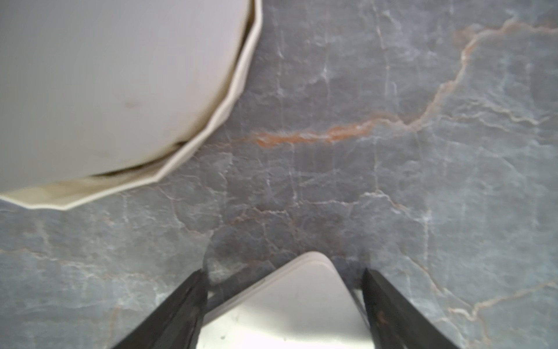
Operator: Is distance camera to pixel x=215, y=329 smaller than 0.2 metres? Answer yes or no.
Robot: yes
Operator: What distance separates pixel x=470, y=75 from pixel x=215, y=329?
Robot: Approximately 159 millimetres.
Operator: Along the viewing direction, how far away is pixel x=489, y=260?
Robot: Somewhere near 95 millimetres.
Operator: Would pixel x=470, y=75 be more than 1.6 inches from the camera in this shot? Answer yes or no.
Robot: yes
